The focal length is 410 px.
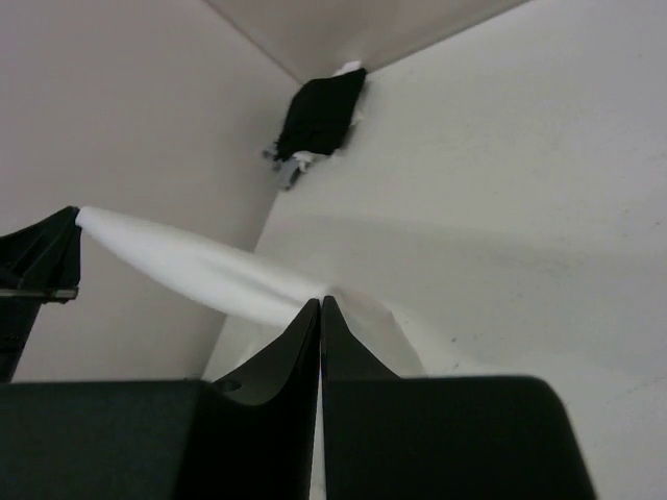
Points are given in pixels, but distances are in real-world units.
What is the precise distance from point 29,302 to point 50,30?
0.559 m

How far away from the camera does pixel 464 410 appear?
3.2 centimetres

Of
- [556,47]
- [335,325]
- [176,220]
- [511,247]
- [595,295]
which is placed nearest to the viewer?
[335,325]

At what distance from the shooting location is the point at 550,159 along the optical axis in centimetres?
43.9

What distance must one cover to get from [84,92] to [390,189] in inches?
22.57

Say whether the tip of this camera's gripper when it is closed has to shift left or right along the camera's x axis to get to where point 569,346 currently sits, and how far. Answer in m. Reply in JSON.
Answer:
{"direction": "right", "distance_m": 0.207}

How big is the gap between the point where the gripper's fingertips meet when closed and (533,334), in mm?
301

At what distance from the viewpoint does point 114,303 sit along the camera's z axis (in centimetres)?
76.4

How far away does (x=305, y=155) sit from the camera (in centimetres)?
81.8

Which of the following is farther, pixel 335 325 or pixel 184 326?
pixel 184 326

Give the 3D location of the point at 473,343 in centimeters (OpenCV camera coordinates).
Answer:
(14.1, 9.1, 41.7)

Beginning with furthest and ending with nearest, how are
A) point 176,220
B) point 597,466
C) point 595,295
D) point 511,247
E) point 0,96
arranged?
point 176,220 > point 0,96 > point 511,247 > point 595,295 > point 597,466

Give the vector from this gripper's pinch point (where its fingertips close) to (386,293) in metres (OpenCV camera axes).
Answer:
(0.071, 0.032, 0.389)

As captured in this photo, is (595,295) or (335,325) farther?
(595,295)

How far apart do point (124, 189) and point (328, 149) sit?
394 millimetres

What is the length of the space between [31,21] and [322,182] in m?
0.551

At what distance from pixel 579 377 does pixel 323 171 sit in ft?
1.881

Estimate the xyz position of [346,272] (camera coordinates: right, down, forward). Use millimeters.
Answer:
(17, 28, 615)

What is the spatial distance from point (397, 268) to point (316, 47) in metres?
0.580

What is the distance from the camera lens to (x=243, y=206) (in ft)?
3.072

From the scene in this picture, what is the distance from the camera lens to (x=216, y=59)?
88.3 cm

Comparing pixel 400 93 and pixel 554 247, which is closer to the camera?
pixel 554 247

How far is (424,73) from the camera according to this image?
679 mm

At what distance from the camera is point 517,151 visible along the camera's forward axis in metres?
0.475

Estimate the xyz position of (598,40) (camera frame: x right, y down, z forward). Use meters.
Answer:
(0.297, -0.241, 0.456)

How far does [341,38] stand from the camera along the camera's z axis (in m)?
0.819

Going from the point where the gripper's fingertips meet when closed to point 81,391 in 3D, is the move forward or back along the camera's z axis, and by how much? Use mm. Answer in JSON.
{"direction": "back", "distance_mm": 115}
